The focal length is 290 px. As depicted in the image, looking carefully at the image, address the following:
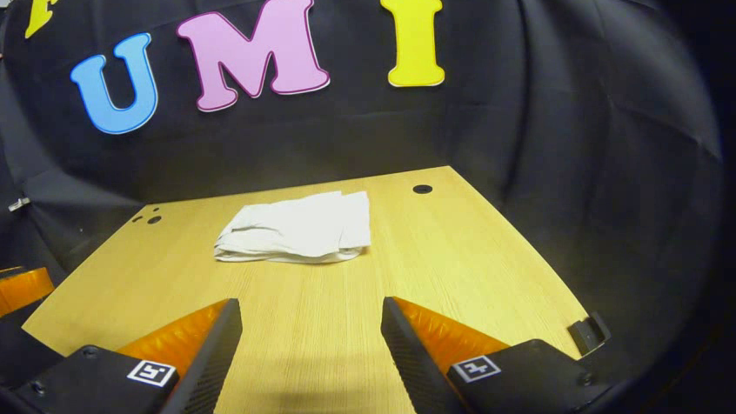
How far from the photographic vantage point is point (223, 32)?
50.7 centimetres

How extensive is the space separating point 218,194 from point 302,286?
562mm

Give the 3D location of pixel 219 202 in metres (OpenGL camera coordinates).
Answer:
(-0.483, 0.011, -0.821)

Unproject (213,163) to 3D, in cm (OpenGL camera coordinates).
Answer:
(-46.9, 14.6, -74.8)

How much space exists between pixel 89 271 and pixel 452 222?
100.1cm

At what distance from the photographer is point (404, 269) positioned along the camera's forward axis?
51.8 centimetres

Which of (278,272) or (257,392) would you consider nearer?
(257,392)

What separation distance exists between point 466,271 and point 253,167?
669 millimetres

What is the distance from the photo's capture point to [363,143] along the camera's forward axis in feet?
2.635

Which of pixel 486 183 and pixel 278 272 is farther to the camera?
pixel 486 183

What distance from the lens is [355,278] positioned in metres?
0.505

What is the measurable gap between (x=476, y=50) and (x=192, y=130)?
2.921 ft

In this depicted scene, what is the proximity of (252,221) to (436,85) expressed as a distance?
0.650 metres

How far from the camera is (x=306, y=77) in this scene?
0.635 m

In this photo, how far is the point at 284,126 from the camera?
28.28 inches

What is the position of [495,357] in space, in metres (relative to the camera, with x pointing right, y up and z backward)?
(0.052, -0.064, -0.083)

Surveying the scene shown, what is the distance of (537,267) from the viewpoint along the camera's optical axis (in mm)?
457

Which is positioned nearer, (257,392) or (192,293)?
(257,392)

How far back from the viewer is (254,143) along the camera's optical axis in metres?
0.732

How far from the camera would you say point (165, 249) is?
1.934 ft

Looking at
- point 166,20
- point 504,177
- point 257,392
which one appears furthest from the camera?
point 504,177

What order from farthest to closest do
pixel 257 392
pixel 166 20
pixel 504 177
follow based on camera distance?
pixel 504 177 → pixel 166 20 → pixel 257 392

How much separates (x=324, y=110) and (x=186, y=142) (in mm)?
432
